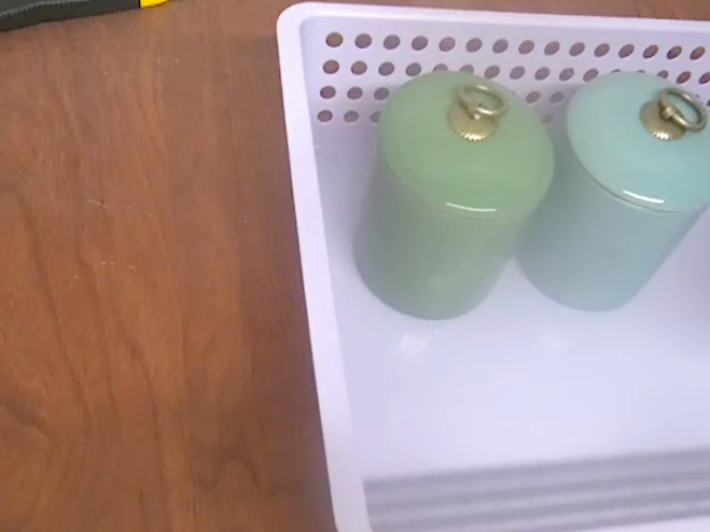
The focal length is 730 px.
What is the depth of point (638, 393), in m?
0.371
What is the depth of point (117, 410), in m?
0.324
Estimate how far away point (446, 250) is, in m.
0.327
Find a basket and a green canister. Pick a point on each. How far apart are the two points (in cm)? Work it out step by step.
Basket: pixel (543, 436), depth ≈ 35.1 cm
Green canister: pixel (464, 167), depth ≈ 30.7 cm
Difference in the image plane ≈ 12.1 cm
Depth difference = 35.1 - 30.7 = 4.4 cm
Distance = √(difference in the image plane² + depth difference²) = √(12.1² + 4.4²) = 12.9 cm
